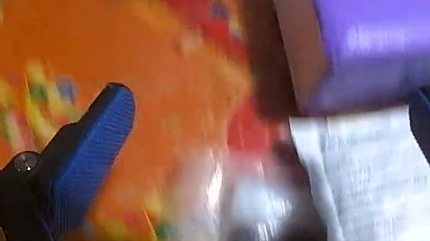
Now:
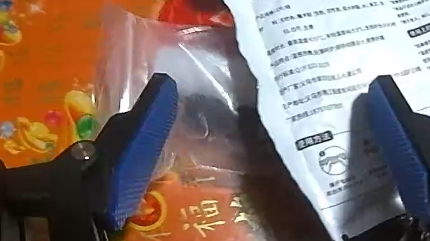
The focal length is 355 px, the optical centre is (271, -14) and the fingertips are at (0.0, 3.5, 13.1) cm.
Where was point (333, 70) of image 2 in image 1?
[386, 215]
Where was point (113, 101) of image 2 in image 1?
[199, 229]
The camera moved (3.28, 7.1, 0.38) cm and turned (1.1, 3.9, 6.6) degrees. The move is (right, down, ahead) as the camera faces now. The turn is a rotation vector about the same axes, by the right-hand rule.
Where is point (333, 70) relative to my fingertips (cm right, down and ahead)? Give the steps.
In image 1: (386, 215)
Lens distortion: too large to triangulate
Depth by eye ≈ 13.3 cm
Right of the camera ≈ 2.4 cm
Down from the camera ≈ 3.3 cm
Offset = (right, down, depth) - fingertips = (2.4, 3.3, 13.3) - (0.0, 3.5, 13.1) = (2.4, -0.2, 0.2) cm
Would closing now pinch that exact spot? maybe
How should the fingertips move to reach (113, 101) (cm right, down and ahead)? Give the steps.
In image 1: (199, 229)
Lens distortion: too large to triangulate
Depth by eye ≈ 14.2 cm
Right of the camera ≈ -7.1 cm
Down from the camera ≈ 5.2 cm
Offset = (right, down, depth) - fingertips = (-7.1, 5.2, 14.2) - (0.0, 3.5, 13.1) = (-7.1, 1.7, 1.1) cm
Would closing now pinch that exact spot? no
